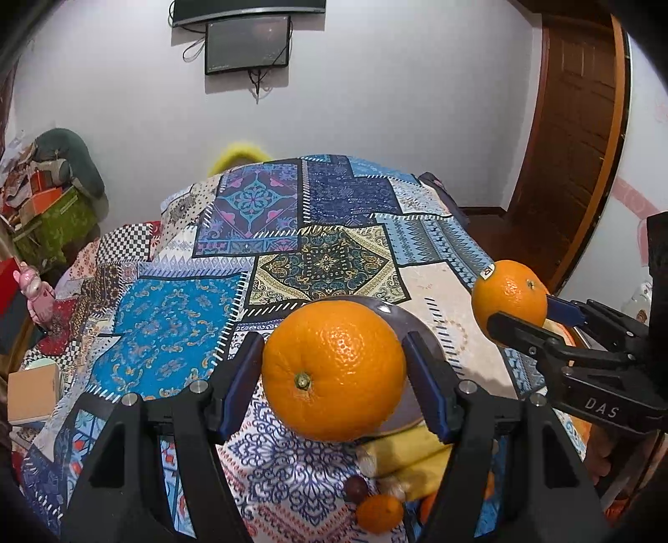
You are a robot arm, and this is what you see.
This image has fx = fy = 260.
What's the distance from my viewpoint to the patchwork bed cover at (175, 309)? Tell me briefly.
It's roughly 0.322 metres from the lens.
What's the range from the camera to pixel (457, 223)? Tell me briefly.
It's 0.506 metres away.
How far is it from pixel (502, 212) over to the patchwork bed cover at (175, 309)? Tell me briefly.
Just about 2.444 metres.
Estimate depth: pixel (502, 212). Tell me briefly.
Its depth is about 1.928 metres.
